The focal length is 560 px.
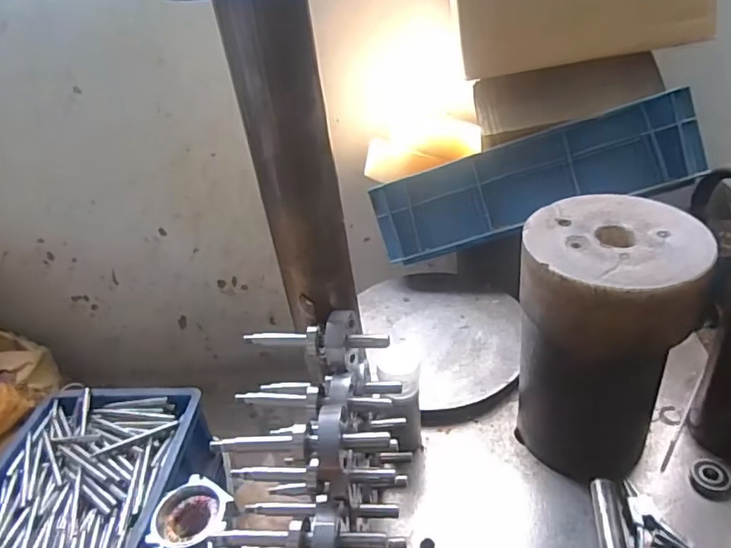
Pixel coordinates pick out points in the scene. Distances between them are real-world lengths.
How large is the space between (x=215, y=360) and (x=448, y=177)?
0.825 m

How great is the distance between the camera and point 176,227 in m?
1.174

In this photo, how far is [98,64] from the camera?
1.017 meters

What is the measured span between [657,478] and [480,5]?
595 mm

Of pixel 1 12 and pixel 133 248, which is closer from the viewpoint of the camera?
pixel 1 12

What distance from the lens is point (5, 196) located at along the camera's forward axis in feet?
3.830

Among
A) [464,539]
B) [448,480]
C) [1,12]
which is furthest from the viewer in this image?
[1,12]

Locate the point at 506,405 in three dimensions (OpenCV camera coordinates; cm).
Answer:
(16.4, 15.2, 64.6)

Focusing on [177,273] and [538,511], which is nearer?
[538,511]

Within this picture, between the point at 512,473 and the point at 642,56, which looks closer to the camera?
the point at 512,473

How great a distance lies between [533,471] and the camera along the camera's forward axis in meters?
0.579

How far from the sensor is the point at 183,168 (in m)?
1.095

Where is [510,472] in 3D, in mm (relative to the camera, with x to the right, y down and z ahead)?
(152, 208, 584)

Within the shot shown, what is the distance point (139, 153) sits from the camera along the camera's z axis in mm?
1111

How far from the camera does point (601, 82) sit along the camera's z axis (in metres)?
0.751

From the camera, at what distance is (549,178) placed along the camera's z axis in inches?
29.17

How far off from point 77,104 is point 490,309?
0.847 m

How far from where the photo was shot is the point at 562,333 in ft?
1.540

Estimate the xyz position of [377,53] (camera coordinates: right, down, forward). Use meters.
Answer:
(0.020, -0.384, 0.968)

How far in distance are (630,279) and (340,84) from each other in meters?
0.716

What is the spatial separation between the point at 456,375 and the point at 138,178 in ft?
2.603

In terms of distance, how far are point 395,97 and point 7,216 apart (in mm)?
860

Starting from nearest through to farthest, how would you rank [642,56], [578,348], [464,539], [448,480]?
[578,348] → [464,539] → [448,480] → [642,56]
